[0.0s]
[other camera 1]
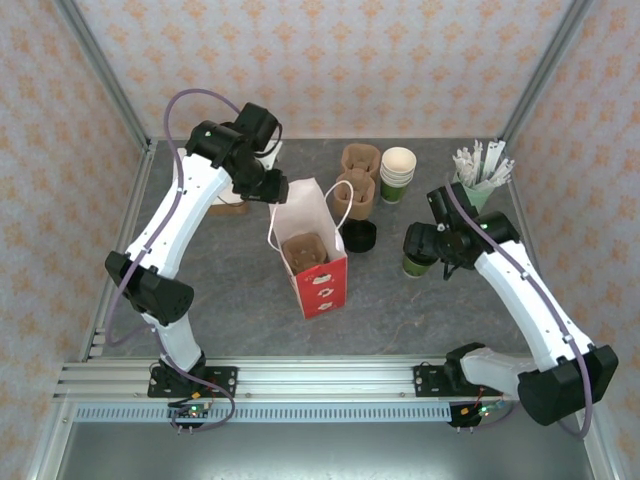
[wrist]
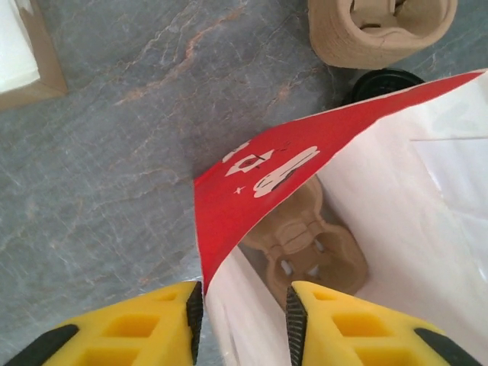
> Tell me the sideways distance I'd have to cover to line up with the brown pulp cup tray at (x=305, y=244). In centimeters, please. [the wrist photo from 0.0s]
right 6.9 centimeters
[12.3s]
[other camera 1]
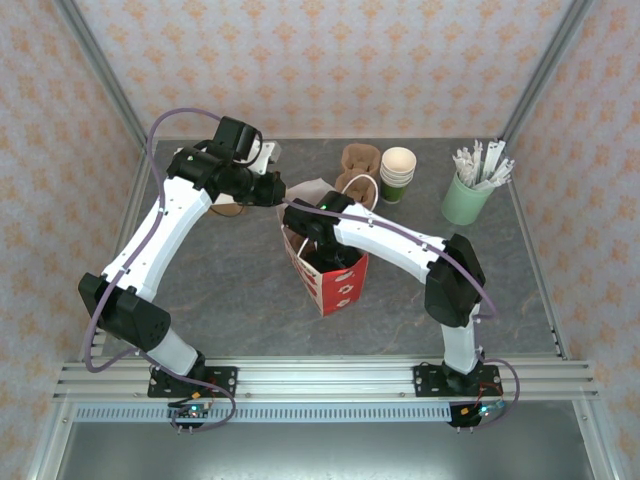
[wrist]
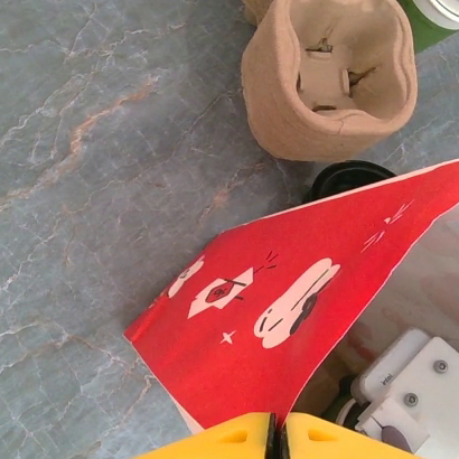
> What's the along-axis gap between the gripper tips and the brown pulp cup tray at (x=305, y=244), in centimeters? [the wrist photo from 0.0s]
20.6 centimeters
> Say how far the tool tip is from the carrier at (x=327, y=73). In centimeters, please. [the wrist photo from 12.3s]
29.7 centimeters
